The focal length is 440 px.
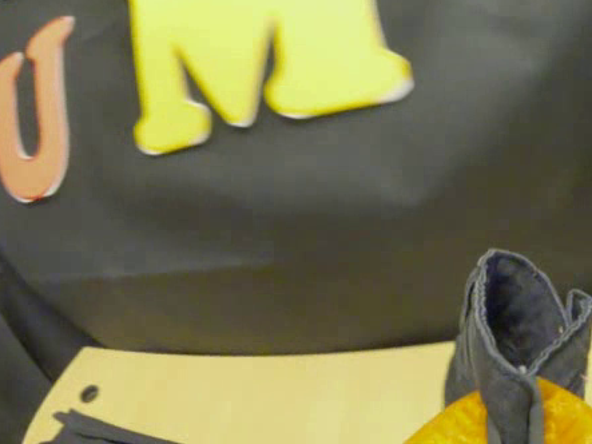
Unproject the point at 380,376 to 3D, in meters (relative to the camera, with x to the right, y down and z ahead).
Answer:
(0.093, 0.225, 0.519)

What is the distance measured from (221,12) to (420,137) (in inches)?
12.13

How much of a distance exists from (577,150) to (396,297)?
322mm

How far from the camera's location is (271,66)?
1.534 feet

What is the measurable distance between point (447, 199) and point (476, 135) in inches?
3.66

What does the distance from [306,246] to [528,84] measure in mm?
352

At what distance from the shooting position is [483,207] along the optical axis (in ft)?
1.517

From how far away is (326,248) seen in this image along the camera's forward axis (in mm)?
556

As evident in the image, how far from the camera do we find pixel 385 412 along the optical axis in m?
0.456

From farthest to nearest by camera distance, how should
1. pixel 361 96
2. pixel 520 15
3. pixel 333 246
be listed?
pixel 333 246, pixel 361 96, pixel 520 15

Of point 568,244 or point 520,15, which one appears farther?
point 568,244

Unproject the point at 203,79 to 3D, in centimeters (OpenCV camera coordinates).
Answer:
(-13.2, -18.9, 50.8)

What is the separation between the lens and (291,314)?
2.085ft

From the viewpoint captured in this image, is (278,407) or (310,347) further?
(310,347)

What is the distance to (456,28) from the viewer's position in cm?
37.5

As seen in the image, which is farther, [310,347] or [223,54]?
[310,347]

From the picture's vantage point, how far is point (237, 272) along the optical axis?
24.71 inches

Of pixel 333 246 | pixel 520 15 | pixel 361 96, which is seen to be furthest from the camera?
pixel 333 246

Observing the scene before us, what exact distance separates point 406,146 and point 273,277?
0.933 feet

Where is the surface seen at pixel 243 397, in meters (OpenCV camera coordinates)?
(-0.101, 0.274, 0.577)

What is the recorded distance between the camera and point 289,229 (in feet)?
1.840

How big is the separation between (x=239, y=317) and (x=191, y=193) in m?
0.231

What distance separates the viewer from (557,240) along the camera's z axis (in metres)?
0.451
